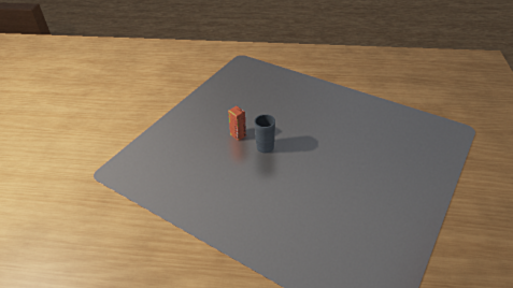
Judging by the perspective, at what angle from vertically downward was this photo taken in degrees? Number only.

47

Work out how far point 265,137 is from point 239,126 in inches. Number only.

2.0

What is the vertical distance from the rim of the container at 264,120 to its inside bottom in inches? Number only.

2.0

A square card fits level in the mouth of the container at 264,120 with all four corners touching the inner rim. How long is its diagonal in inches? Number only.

1.1

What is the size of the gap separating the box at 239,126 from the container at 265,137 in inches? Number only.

0.9

